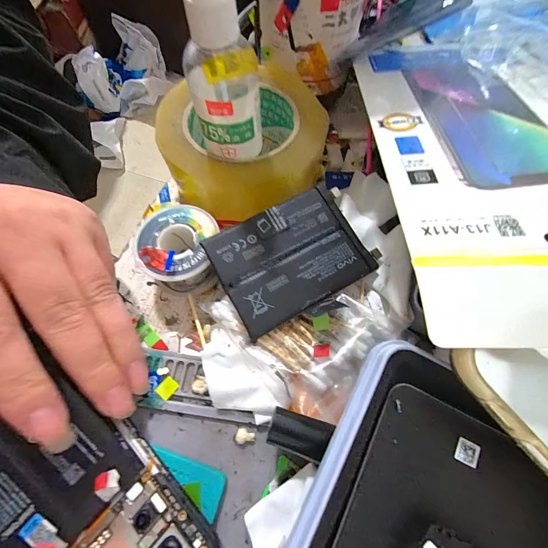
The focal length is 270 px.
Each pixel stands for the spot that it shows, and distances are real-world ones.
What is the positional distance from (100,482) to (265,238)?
0.476 feet

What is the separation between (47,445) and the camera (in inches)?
4.43

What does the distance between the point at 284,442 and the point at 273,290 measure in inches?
2.94

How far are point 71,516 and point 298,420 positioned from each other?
0.370 feet

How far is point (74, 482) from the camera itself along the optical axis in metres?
0.128

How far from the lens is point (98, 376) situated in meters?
0.128

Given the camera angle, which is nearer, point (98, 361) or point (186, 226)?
point (98, 361)

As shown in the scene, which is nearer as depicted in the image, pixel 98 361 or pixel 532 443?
pixel 532 443

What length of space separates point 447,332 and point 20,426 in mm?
167

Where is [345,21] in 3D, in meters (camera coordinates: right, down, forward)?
(0.050, -0.178, 0.192)

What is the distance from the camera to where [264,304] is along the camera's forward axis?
15.2 cm

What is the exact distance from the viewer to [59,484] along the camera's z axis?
127mm

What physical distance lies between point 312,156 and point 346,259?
7.4cm

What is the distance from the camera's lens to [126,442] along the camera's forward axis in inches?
5.40

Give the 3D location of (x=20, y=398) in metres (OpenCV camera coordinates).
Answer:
(-0.101, 0.050, 0.109)

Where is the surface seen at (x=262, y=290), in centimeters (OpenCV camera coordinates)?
(-0.6, 0.9, 15.4)

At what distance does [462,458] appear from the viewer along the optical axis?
10.7 centimetres

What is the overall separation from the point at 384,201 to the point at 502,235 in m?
0.087

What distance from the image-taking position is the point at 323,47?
0.200 meters

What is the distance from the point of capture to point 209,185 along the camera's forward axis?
182 mm

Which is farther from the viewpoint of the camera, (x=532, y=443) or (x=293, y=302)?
(x=293, y=302)

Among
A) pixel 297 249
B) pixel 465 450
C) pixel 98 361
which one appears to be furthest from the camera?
pixel 297 249

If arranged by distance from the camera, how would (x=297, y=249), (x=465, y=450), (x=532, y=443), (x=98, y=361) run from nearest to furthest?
(x=532, y=443)
(x=465, y=450)
(x=98, y=361)
(x=297, y=249)
